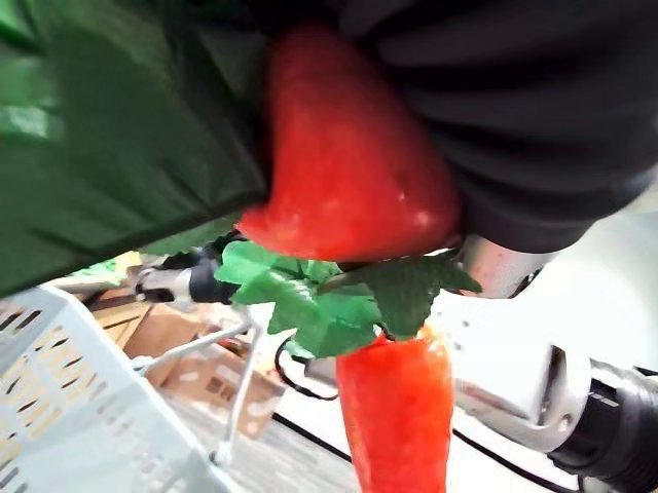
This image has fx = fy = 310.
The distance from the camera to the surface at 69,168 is eight centimetres.
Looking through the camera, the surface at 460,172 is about eight centimetres away.
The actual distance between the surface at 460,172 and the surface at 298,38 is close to five centimetres.
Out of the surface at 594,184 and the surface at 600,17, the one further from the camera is the surface at 594,184.
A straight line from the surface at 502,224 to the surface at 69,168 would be twelve centimetres long.
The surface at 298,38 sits eight centimetres from the camera.
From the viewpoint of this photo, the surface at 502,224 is nine centimetres away.
